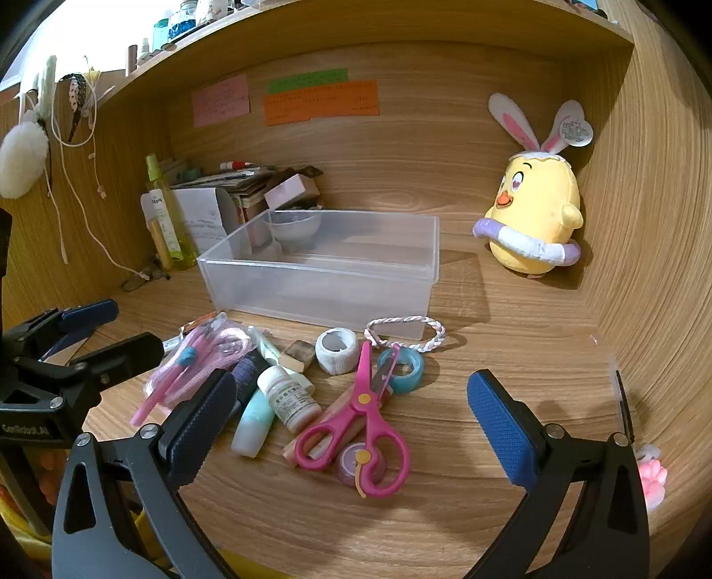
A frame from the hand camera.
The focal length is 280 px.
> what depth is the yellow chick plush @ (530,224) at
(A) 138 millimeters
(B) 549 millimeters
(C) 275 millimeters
(C)
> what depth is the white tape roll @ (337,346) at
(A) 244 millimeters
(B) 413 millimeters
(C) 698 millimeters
(A)
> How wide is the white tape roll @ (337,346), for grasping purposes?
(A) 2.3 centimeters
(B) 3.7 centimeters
(B)
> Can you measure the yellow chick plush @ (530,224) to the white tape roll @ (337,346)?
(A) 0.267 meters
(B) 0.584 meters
(A)
